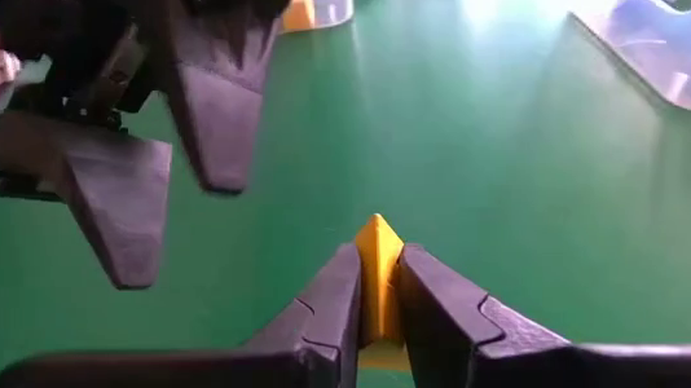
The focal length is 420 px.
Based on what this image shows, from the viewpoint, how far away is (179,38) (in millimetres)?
115

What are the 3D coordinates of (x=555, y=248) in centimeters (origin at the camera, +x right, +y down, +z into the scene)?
(12.0, 3.1, 24.1)

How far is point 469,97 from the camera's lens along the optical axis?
0.34 meters

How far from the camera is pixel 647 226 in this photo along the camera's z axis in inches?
9.50

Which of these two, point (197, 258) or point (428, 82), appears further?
point (428, 82)

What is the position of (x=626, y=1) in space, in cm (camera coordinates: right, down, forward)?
(22.2, -15.1, 33.0)

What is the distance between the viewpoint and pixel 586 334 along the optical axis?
208mm

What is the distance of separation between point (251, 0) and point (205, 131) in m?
0.05

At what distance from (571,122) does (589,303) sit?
5.72 inches

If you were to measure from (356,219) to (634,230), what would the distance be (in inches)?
6.40

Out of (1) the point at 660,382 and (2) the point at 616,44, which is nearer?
(1) the point at 660,382

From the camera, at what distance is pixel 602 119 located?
0.995 ft

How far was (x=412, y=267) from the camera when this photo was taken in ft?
0.30

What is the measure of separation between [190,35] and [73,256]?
0.24 meters

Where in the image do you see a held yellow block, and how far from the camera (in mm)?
(377, 278), 96 mm

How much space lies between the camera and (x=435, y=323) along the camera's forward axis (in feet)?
0.24

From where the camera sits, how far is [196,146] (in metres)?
0.11

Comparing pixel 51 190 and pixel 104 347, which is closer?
pixel 51 190
